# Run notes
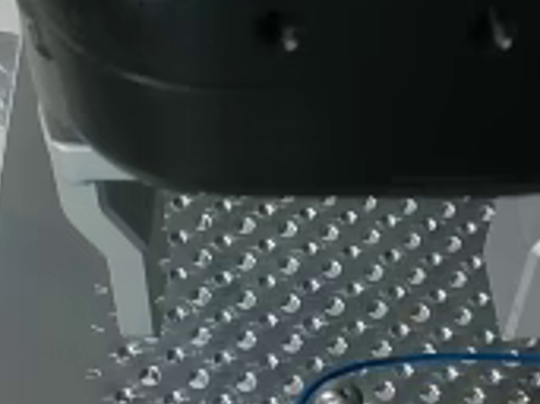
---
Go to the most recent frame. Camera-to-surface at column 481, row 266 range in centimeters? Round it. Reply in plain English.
The depth is 45 centimetres.
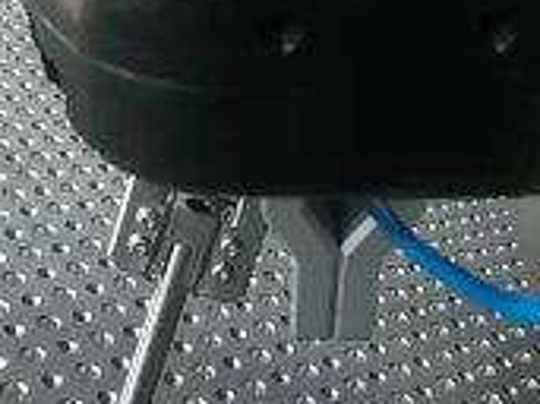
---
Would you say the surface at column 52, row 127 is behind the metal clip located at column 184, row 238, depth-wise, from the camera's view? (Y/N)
Y.
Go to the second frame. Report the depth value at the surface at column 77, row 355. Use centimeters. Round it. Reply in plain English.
The camera is 34 centimetres from the surface at column 77, row 355.
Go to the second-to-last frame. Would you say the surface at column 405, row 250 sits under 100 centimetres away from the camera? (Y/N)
Y.
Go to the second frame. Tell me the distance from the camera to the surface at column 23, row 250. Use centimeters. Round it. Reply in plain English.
Looks like 39 centimetres.
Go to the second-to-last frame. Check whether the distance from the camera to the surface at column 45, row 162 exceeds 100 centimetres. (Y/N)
N.
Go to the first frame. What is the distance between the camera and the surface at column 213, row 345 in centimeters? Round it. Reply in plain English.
Somewhere near 40 centimetres.
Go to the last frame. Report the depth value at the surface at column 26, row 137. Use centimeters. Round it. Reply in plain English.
About 47 centimetres.
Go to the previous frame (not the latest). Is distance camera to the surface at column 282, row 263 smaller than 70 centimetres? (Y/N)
Y.
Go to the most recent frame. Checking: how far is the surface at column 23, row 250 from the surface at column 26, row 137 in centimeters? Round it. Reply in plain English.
Close to 10 centimetres.
